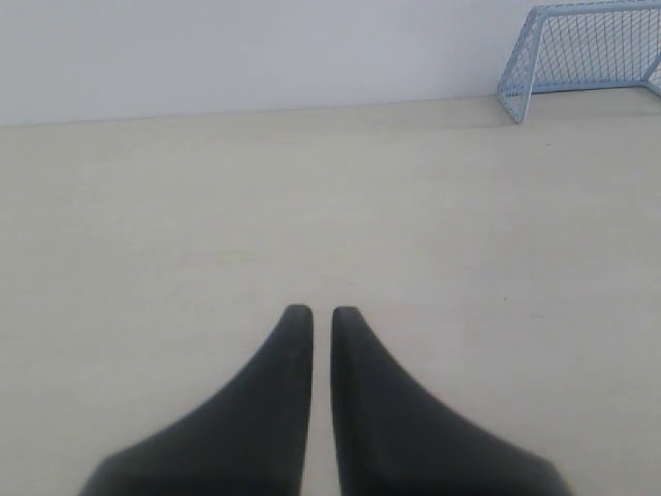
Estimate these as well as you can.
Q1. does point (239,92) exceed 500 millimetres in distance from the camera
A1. yes

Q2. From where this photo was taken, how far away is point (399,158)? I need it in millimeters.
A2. 546 millimetres

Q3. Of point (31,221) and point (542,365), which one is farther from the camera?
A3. point (31,221)

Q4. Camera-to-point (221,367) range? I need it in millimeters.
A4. 339 millimetres

